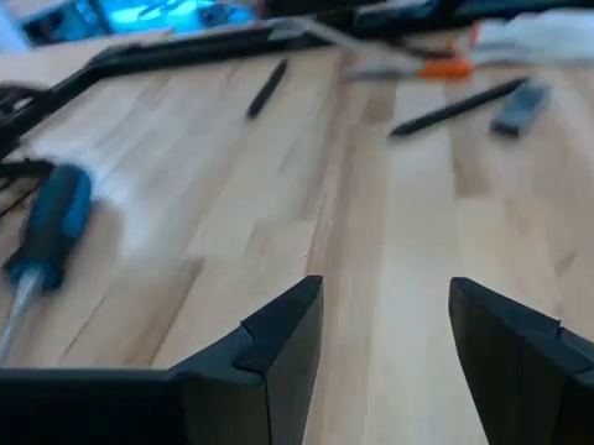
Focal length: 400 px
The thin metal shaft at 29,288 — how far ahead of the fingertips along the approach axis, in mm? Still 113 millimetres.
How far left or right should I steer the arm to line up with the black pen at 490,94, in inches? That's 4.3 inches to the right.
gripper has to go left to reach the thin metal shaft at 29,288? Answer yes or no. Yes.
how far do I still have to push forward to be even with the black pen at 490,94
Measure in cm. 26.4 centimetres forward.
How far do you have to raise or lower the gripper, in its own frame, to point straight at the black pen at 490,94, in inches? The TCP, moving up or down in the end effector's frame to center on the black pen at 490,94, needs to go 1.8 inches up.
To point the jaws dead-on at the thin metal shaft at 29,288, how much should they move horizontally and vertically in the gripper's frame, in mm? Move 203 millimetres to the left and 61 millimetres down.
